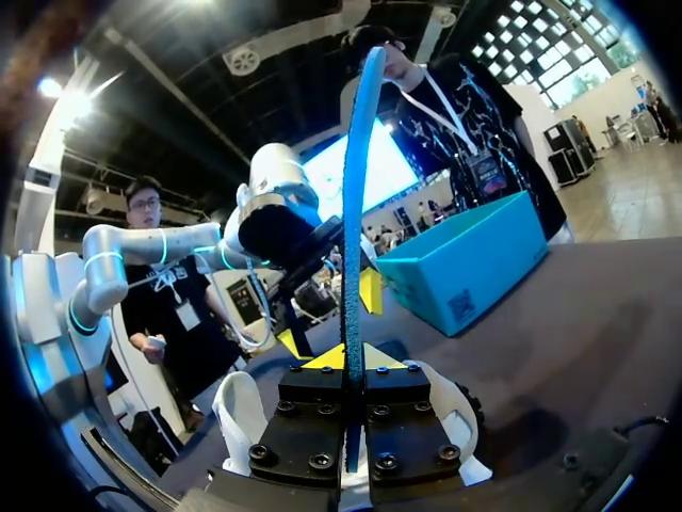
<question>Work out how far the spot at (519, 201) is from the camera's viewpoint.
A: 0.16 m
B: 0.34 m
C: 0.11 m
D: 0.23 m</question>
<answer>B</answer>
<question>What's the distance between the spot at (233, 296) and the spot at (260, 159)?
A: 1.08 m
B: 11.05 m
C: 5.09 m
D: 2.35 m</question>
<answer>C</answer>
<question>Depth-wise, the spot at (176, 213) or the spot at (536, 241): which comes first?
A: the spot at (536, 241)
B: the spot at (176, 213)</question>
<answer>A</answer>
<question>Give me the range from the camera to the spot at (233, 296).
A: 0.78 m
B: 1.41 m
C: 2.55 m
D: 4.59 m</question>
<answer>D</answer>
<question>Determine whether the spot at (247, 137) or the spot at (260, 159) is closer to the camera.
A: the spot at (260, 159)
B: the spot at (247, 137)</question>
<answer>A</answer>
